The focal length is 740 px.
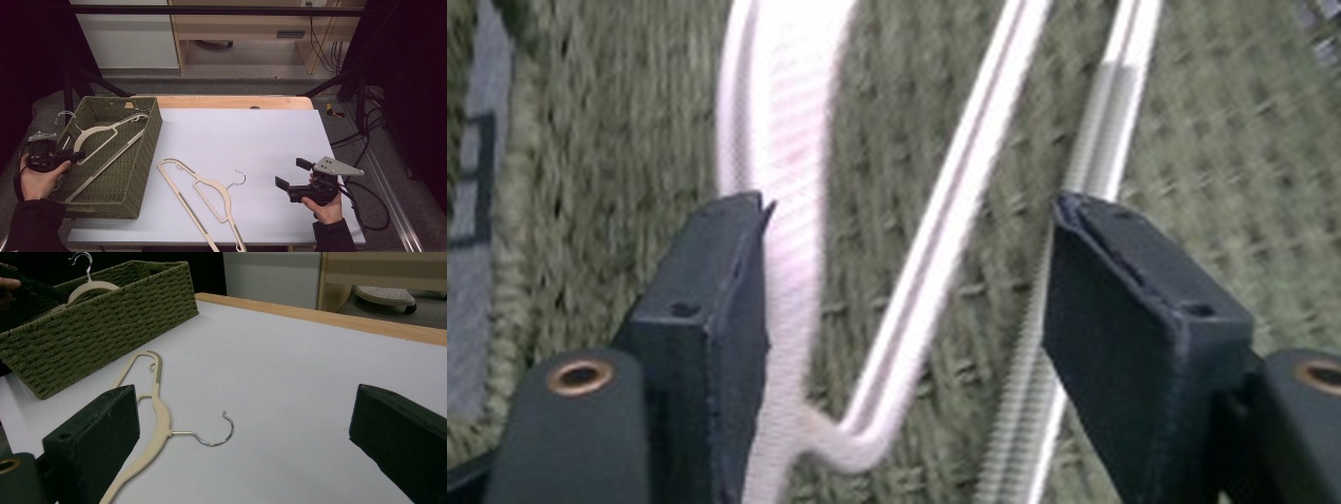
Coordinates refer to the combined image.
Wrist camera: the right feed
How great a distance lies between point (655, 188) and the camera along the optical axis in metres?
0.214

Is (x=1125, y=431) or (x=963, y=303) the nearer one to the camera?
(x=1125, y=431)

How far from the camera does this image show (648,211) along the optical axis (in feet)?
0.692

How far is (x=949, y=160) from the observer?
0.227 m

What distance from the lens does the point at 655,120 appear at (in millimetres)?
224

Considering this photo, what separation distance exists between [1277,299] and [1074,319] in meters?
0.154

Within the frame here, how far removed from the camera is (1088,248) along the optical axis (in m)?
0.093

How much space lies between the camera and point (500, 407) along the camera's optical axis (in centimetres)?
11.2

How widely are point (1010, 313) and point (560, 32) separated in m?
0.141

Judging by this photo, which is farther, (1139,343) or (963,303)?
(963,303)

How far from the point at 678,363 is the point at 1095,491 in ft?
0.497

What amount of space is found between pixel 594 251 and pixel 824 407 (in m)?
0.075

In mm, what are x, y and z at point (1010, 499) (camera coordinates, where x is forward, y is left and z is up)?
(189, -28, -61)

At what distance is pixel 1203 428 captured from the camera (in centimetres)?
7.8

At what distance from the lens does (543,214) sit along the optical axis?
0.145 meters

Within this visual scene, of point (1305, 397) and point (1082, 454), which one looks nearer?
point (1305, 397)

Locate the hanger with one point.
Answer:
(885,123)

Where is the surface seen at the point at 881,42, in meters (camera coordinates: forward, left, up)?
(0.246, 0.004, 0.071)
